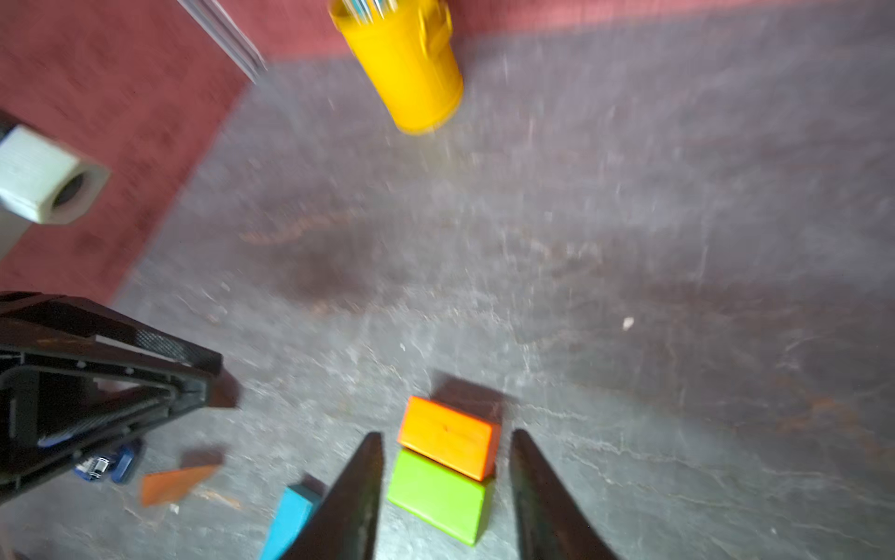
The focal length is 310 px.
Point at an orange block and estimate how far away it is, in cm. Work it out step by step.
Position in the image: (455, 438)
Endpoints: (402, 422), (495, 455)
Span in the image = √((495 - 402)² + (455 - 422)²) = 99 px
Physical span ≈ 6.3 cm
Distance from the camera = focal length × physical span / span in the image = 310 × 6.3 / 99 = 19.7 cm
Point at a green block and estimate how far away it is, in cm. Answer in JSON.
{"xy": [443, 496], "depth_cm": 19.0}
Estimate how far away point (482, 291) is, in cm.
26.1
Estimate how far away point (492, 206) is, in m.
0.288
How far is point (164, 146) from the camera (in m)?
0.554
